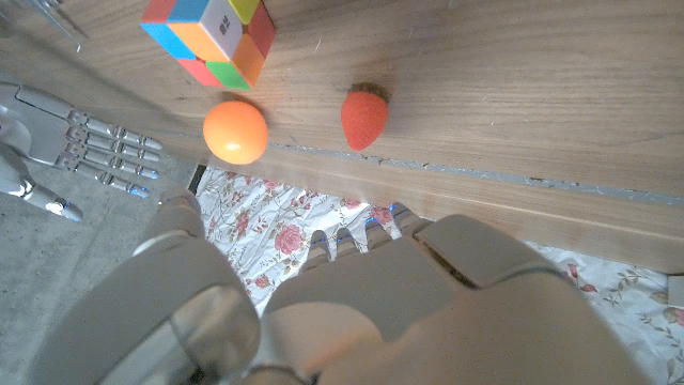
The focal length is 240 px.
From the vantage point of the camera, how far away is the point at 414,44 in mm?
152

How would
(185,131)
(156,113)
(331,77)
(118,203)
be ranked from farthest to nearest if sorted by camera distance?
1. (118,203)
2. (185,131)
3. (156,113)
4. (331,77)

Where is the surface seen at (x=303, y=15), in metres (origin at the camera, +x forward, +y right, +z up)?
(0.159, -0.022, 0.112)

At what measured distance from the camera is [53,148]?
329 millimetres

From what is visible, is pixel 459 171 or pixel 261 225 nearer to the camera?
pixel 459 171

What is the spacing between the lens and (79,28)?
272 mm

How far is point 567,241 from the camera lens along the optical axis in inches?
14.89

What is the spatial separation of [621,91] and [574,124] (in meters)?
0.033

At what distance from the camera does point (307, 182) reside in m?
0.611

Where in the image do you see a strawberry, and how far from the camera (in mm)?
(363, 117), 194 mm

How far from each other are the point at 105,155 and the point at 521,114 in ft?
1.749

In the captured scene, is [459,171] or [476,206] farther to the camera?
[476,206]

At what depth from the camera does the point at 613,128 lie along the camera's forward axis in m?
0.161

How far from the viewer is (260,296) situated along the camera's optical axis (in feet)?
2.148

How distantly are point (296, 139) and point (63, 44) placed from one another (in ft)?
1.087

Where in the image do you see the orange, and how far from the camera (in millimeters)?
(236, 131), 277 millimeters

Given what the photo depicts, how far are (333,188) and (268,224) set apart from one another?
26.3cm

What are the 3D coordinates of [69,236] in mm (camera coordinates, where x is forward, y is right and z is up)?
(735, -821, -110)

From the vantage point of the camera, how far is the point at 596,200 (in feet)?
0.813
